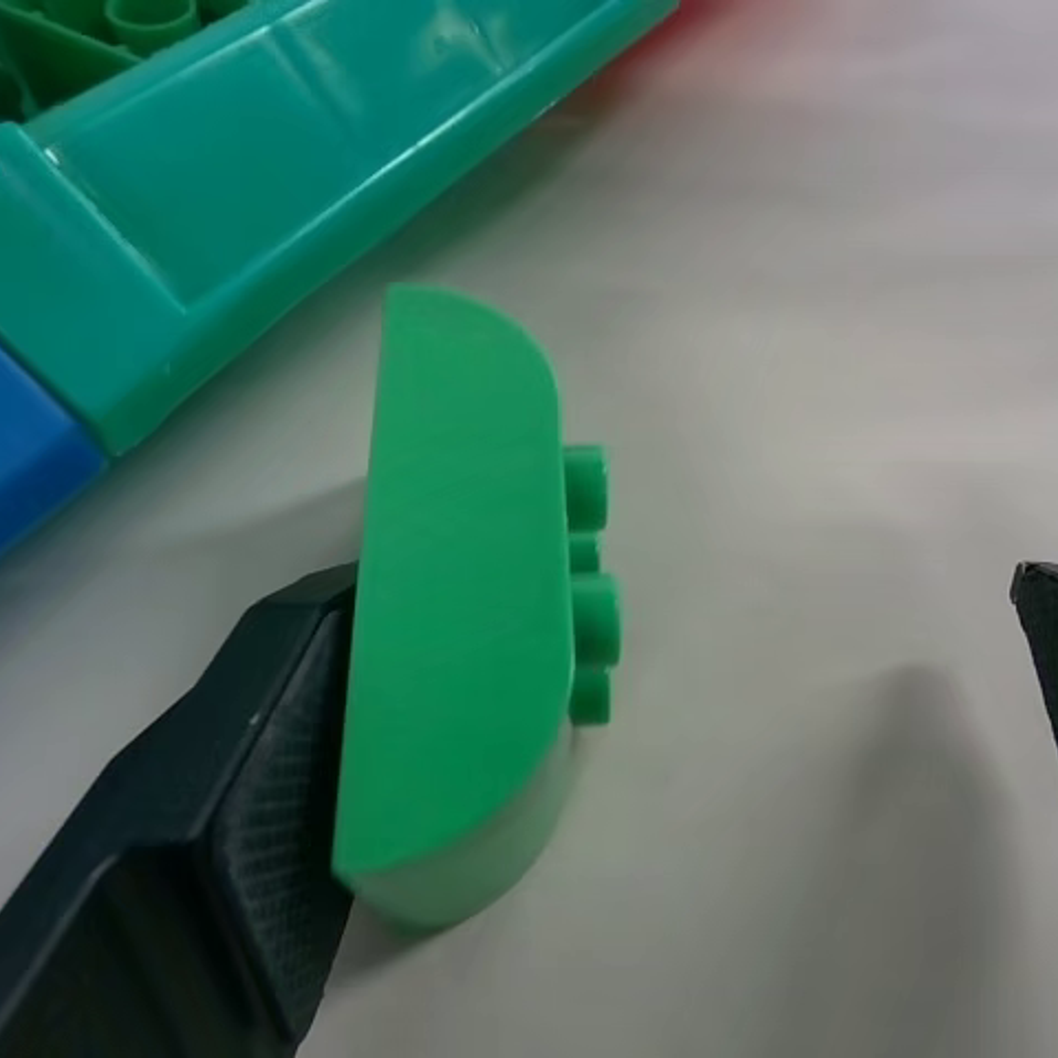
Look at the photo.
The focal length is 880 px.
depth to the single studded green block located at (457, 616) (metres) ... 0.07
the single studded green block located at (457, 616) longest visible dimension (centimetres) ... 6
